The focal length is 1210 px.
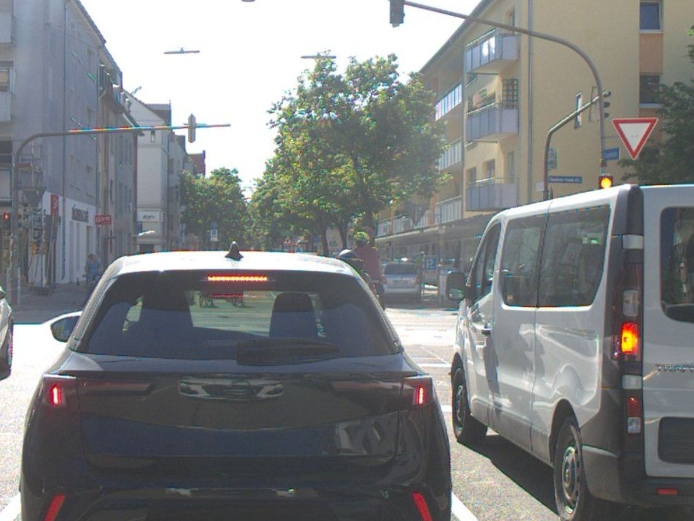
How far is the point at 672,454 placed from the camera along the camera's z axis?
6.40 meters

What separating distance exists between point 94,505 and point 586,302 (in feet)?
10.8

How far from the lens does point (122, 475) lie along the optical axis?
4.60m

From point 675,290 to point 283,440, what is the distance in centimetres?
275

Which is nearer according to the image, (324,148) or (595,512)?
(595,512)

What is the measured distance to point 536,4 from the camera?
47.8 meters

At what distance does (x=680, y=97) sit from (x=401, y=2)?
24.0m

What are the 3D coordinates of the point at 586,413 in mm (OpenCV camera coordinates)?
(1367, 839, 7079)

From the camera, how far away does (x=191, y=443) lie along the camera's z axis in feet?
14.8

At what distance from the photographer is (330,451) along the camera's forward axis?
4.57m

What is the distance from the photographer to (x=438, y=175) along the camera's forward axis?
57.5 meters

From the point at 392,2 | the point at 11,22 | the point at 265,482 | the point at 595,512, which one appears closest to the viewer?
the point at 265,482

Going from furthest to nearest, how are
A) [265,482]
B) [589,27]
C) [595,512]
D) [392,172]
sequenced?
[392,172], [589,27], [595,512], [265,482]

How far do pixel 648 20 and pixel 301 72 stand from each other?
16.1 m

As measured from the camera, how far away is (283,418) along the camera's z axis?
4.57 meters

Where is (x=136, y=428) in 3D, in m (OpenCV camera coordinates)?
(-0.78, 0.59, 4.46)

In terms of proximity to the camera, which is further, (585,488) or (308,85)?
(308,85)

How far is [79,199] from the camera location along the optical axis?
5580 cm

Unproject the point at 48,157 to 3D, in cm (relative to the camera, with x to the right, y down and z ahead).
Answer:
(-1171, -383, 4694)

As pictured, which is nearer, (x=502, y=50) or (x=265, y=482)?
(x=265, y=482)

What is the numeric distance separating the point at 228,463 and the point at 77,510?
1.92 feet

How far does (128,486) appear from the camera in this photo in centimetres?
464

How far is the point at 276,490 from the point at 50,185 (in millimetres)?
44540
